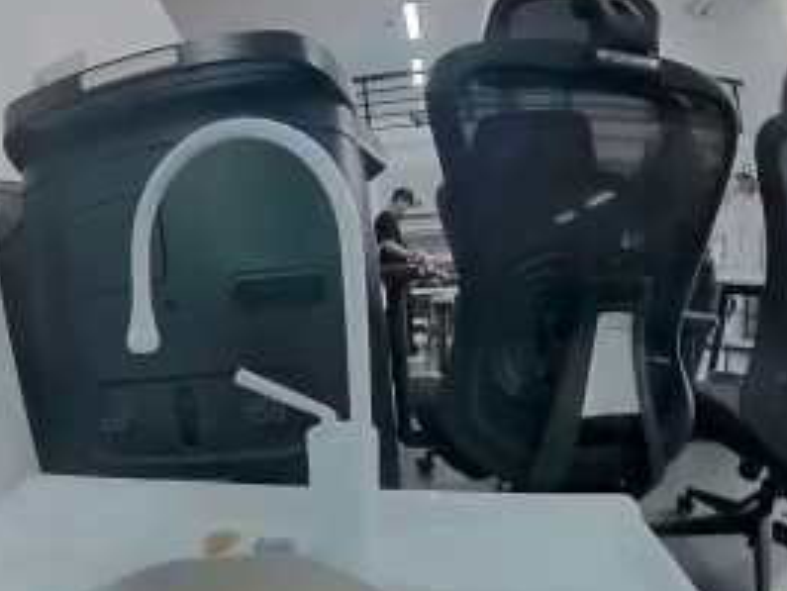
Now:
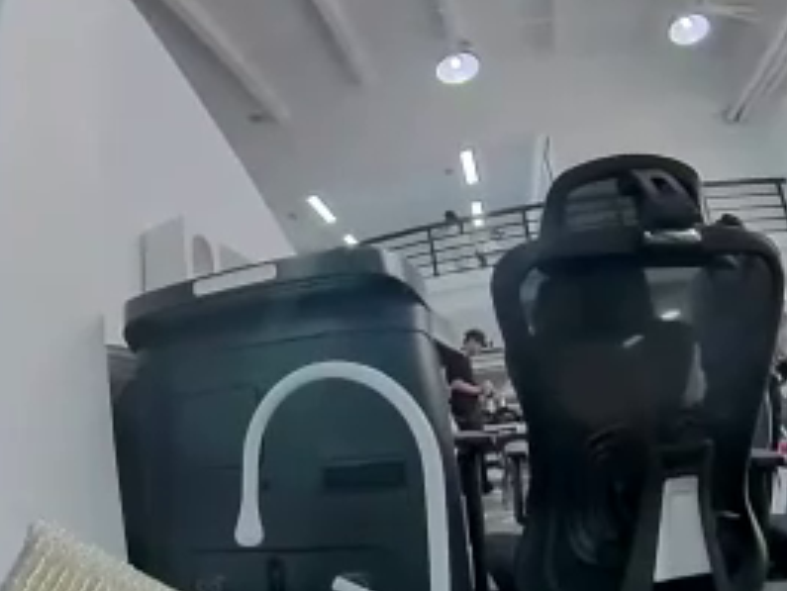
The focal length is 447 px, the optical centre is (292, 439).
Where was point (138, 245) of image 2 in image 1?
[35, 82]
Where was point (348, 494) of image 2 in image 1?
[260, 312]
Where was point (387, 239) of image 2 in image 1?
hidden
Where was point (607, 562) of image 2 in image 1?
[534, 397]
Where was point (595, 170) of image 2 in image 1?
out of view
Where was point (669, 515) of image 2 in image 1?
[601, 350]
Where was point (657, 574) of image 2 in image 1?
[586, 411]
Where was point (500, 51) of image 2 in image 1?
out of view
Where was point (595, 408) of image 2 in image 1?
[530, 233]
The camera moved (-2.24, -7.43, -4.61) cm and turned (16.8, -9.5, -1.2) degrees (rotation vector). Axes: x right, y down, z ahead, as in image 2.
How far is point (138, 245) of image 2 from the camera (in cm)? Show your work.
Match in image 1: (35, 82)
Lens distortion: too large to triangulate
Depth by eye ≈ 189.9 cm
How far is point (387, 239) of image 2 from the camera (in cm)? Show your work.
Match in image 1: hidden, so can't triangulate
Depth by eye ≈ 558.8 cm
